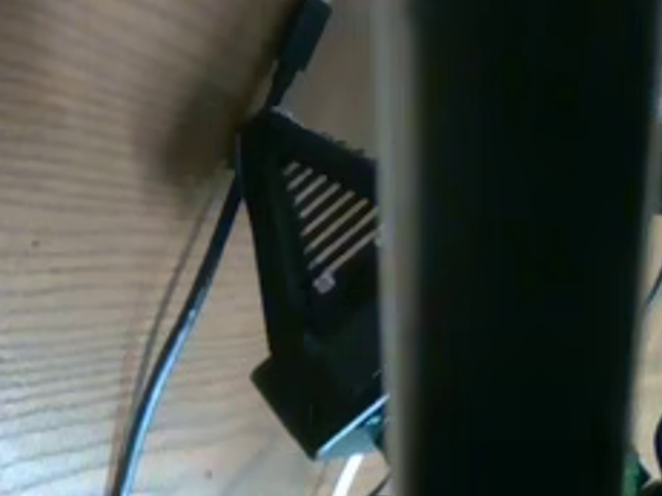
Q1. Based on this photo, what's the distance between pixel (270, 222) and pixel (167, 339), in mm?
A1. 72mm

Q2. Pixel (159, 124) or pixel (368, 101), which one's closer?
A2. pixel (159, 124)

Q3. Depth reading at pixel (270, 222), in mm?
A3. 261mm

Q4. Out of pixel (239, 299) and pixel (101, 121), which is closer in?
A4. pixel (101, 121)

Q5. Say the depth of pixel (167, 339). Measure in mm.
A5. 312mm

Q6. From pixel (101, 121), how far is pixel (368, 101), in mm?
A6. 171mm

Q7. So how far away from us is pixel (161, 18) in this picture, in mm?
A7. 242mm

